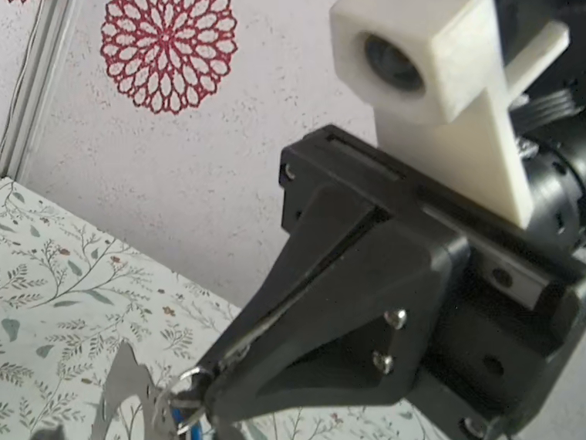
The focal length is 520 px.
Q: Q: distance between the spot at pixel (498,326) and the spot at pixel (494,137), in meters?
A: That's roughly 0.058 meters.
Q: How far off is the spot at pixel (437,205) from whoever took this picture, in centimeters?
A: About 19.4 centimeters.
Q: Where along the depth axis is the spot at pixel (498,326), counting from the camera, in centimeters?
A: 18.7 centimeters from the camera.
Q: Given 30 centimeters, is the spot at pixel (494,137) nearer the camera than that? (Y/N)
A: Y.
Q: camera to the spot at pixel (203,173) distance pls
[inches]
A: Its depth is about 30.2 inches.
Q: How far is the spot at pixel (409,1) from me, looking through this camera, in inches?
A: Roughly 5.2 inches from the viewpoint.
